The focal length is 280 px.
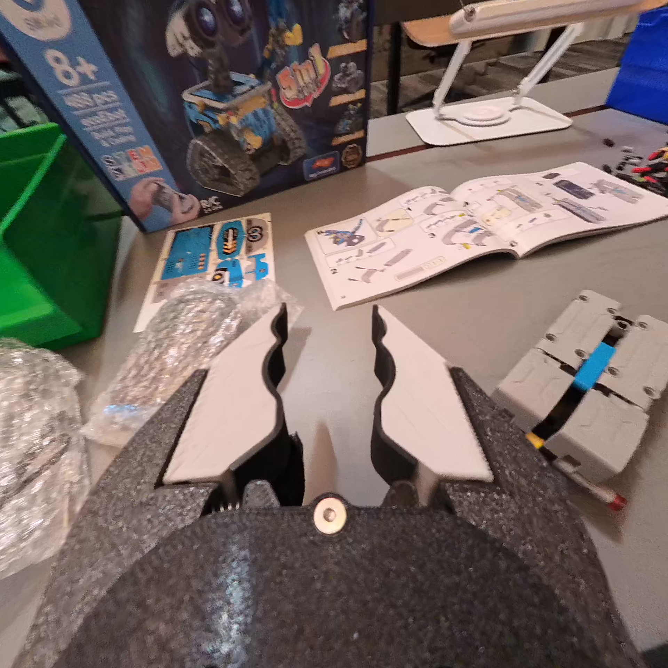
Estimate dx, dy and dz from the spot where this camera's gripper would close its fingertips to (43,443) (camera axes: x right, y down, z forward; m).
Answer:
(-0.179, 0.082, 0.020)

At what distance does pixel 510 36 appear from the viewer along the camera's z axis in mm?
2375

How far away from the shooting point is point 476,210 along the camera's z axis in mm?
305

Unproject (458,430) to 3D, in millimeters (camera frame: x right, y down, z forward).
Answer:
(32, 25, 72)

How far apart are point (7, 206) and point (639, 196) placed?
2.458 feet

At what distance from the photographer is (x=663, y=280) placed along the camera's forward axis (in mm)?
229

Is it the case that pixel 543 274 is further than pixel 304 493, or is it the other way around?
pixel 543 274

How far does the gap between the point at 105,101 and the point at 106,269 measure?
155 millimetres

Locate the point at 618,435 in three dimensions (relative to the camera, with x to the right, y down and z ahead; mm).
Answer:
(130, 46, 129)

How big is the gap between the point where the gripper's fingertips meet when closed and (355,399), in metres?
0.074

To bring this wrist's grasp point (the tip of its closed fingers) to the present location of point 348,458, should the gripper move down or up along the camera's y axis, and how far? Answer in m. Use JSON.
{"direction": "down", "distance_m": 0.090}

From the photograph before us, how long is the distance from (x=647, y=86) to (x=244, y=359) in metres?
0.675

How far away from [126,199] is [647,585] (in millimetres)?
499

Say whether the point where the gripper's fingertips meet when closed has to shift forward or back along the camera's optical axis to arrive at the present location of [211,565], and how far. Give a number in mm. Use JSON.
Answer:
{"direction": "back", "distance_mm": 108}

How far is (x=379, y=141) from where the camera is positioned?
0.465m

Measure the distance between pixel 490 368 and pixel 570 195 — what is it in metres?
0.254

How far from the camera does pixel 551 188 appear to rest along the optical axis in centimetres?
31.8

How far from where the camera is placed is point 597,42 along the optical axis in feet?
10.589

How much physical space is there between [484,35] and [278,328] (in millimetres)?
455

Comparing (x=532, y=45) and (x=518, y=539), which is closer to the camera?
(x=518, y=539)

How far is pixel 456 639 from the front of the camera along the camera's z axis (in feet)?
0.126

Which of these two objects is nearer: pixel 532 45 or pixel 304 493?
pixel 304 493

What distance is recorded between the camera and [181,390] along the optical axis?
0.083 metres

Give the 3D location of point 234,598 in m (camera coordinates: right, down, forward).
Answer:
(-0.015, 0.040, 0.042)

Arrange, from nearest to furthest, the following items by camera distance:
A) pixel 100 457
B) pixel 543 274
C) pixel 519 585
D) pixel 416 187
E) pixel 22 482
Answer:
pixel 519 585 < pixel 22 482 < pixel 100 457 < pixel 543 274 < pixel 416 187

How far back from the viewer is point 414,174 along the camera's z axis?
15.10 inches

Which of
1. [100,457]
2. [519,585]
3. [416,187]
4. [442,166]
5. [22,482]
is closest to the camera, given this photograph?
[519,585]
